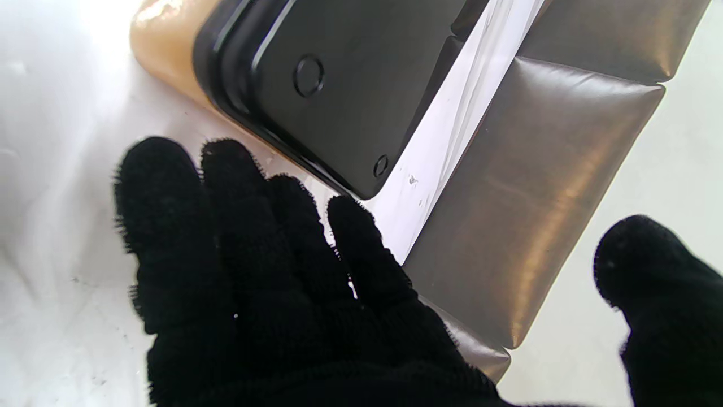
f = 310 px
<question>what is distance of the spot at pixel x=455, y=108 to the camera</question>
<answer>38.3 centimeters.</answer>
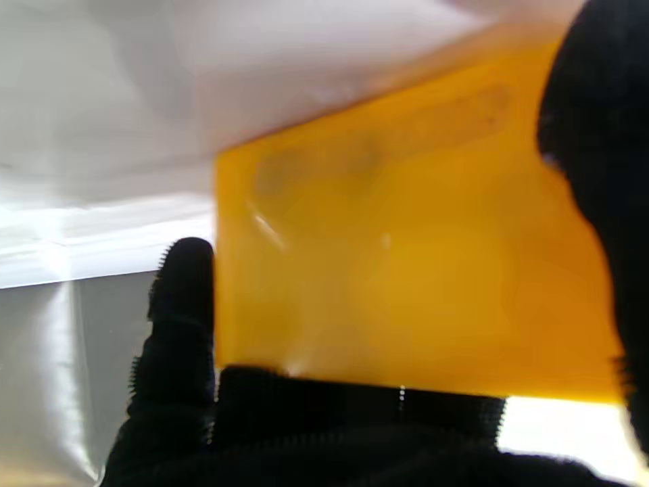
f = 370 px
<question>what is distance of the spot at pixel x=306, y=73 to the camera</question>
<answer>7.1 centimeters.</answer>
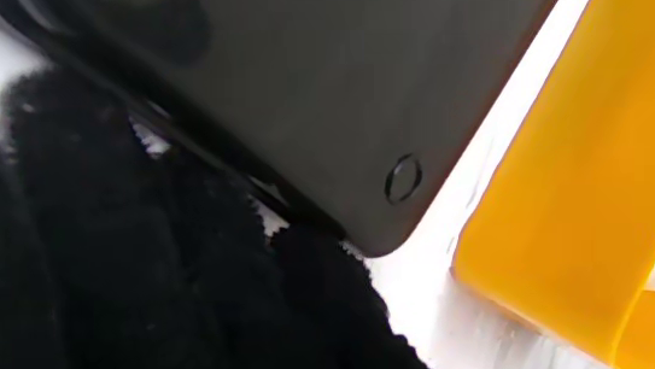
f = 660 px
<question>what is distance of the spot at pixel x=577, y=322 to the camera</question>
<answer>19.1 centimeters.</answer>
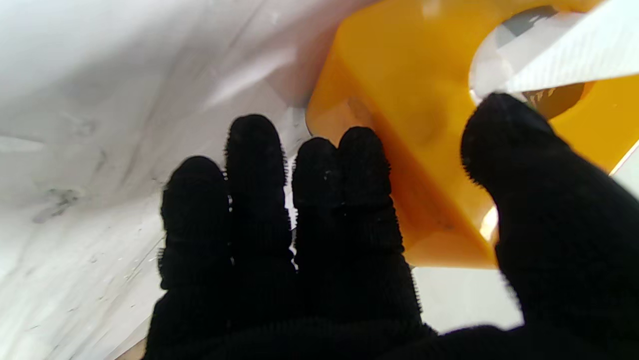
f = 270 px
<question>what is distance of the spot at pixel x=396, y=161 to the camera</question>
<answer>11.2 centimeters.</answer>
